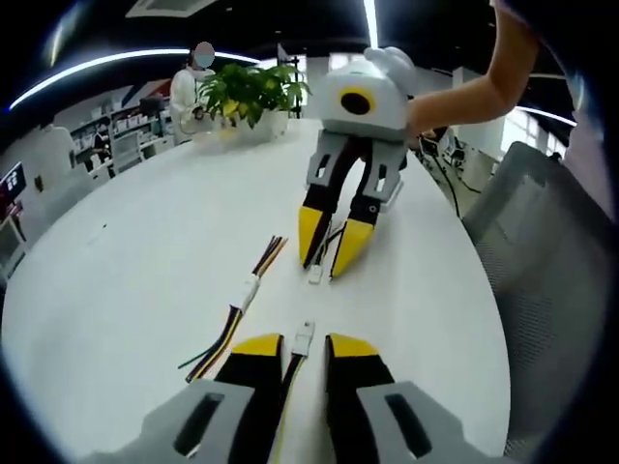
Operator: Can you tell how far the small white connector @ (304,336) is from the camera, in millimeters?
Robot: 124 millimeters
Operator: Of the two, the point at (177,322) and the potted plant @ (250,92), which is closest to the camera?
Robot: the point at (177,322)
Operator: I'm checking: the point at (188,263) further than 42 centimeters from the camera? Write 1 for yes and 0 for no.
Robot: 0
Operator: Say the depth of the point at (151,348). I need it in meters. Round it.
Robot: 0.10 meters
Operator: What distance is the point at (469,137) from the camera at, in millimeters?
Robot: 2531 millimeters
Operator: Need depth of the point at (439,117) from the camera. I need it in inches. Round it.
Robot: 7 inches
